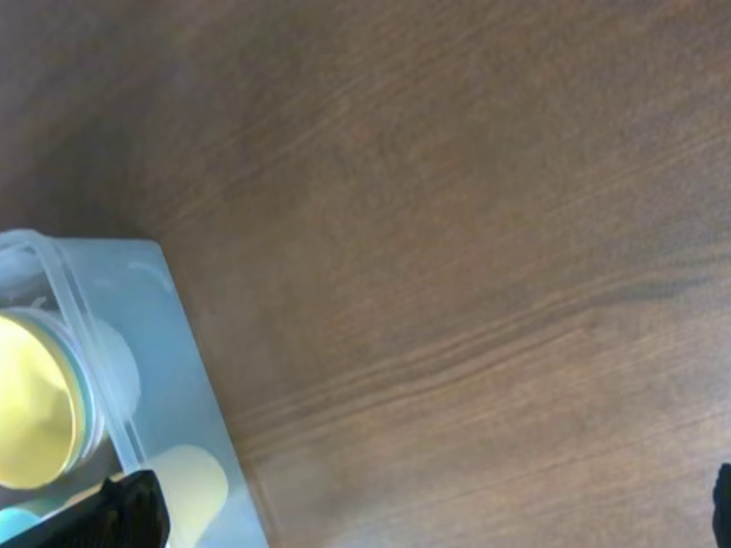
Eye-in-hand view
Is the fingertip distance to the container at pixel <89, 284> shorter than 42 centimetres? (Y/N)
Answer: Y.
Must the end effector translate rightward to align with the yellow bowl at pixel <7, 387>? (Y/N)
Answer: N.
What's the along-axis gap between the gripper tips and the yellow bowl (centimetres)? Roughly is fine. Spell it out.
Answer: Twenty-three centimetres.
